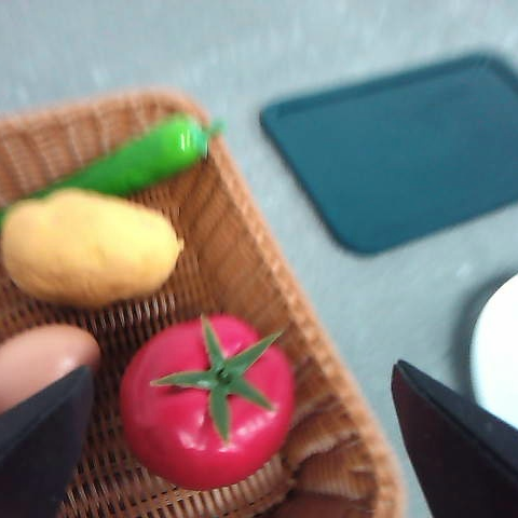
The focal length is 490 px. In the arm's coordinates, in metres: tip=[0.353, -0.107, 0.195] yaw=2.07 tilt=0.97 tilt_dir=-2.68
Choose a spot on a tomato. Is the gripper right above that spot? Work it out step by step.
Tomato: pixel (207, 401)
Going straight down, the gripper lands at: (235, 468)
Gap right in the picture ≈ -0.012 m
Gap up in the picture ≈ 0.024 m
Picture right, in the arm's axes = (cos(yaw), sin(yaw)) = (cos(2.07), sin(2.07)) = (-0.479, 0.878)
Picture up, in the arm's axes = (-sin(yaw), cos(yaw)) = (-0.878, -0.479)
Move = gap right · picture right + gap up · picture up = -0.012 · (-0.479, 0.878) + 0.024 · (-0.878, -0.479) = (-0.015, -0.022) m
Target = tip + move = (0.353, -0.107) + (-0.015, -0.022) = (0.338, -0.129) m
Distance to move = √((-0.015)² + (-0.022)²) = 0.027 m
Lined up (within 0.02 m)? 0.027 ≥ 0.02, so no
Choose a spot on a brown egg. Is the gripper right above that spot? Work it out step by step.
Brown egg: pixel (31, 365)
Going straight down, the gripper lands at: (235, 468)
Gap right in the picture ≈ -0.099 m
Gap up in the picture ≈ 0.051 m
Picture right, in the arm's axes = (cos(yaw), sin(yaw)) = (cos(2.07), sin(2.07)) = (-0.479, 0.878)
Picture up, in the arm's axes = (-sin(yaw), cos(yaw)) = (-0.878, -0.479)
Move = gap right · picture right + gap up · picture up = -0.099 · (-0.479, 0.878) + 0.051 · (-0.878, -0.479) = (0.003, -0.111) m
Target = tip + move = (0.353, -0.107) + (0.003, -0.111) = (0.356, -0.218) m
Distance to move = √(0.003² + (-0.111)²) = 0.111 m
Lined up (within 0.02 m)? 0.111 ≥ 0.02, so no
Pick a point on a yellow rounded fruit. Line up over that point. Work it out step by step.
Yellow rounded fruit: pixel (85, 246)
Going straight down, the gripper lands at: (235, 468)
Gap right in the picture ≈ -0.079 m
Gap up in the picture ≈ 0.106 m
Picture right, in the arm's axes = (cos(yaw), sin(yaw)) = (cos(2.07), sin(2.07)) = (-0.479, 0.878)
Picture up, in the arm's axes = (-sin(yaw), cos(yaw)) = (-0.878, -0.479)
Move = gap right · picture right + gap up · picture up = -0.079 · (-0.479, 0.878) + 0.106 · (-0.878, -0.479) = (-0.055, -0.120) m
Target = tip + move = (0.353, -0.107) + (-0.055, -0.120) = (0.298, -0.227) m
Distance to move = √((-0.055)² + (-0.120)²) = 0.132 m
Already lined up (within 0.02 m)? 0.132 ≥ 0.02, so no
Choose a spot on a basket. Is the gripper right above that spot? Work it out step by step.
Basket: pixel (247, 248)
Going straight down, the gripper lands at: (235, 468)
Gap right in the picture ≈ 0.006 m
Gap up in the picture ≈ 0.118 m
Picture right, in the arm's axes = (cos(yaw), sin(yaw)) = (cos(2.07), sin(2.07)) = (-0.479, 0.878)
Picture up, in the arm's axes = (-sin(yaw), cos(yaw)) = (-0.878, -0.479)
Move = gap right · picture right + gap up · picture up = 0.006 · (-0.479, 0.878) + 0.118 · (-0.878, -0.479) = (-0.106, -0.051) m
Target = tip + move = (0.353, -0.107) + (-0.106, -0.051) = (0.247, -0.158) m
Distance to move = √((-0.106)² + (-0.051)²) = 0.118 m
Lined up (within 0.02 m)? 0.118 ≥ 0.02, so no
